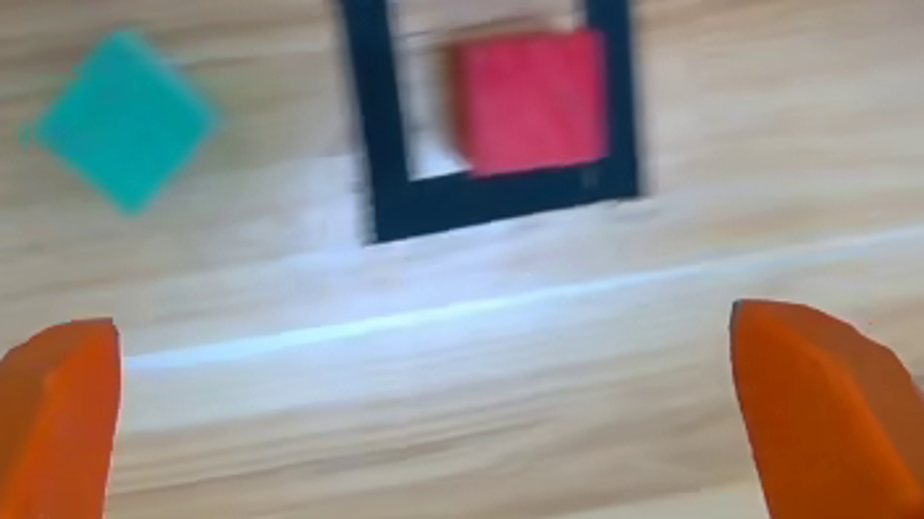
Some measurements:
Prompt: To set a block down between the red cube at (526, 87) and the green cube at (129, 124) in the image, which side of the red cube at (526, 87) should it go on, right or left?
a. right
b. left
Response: b. left

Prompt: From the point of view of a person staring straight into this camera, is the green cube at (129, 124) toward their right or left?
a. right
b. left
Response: a. right

